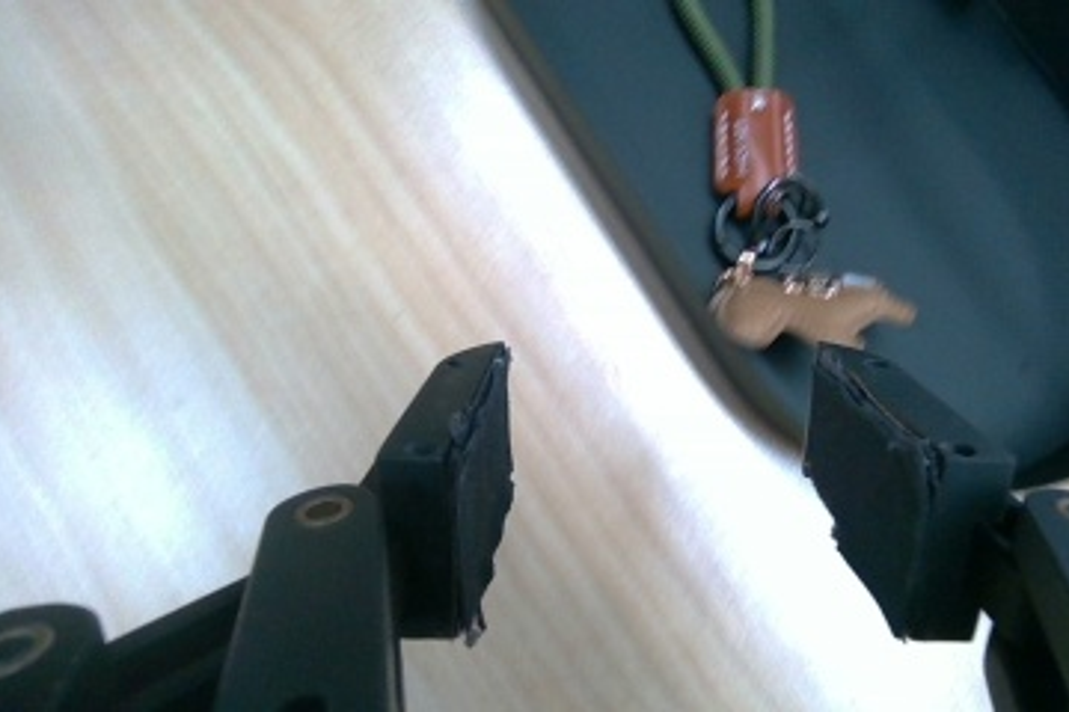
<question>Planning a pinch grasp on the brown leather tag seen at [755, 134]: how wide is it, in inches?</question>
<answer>1.1</answer>
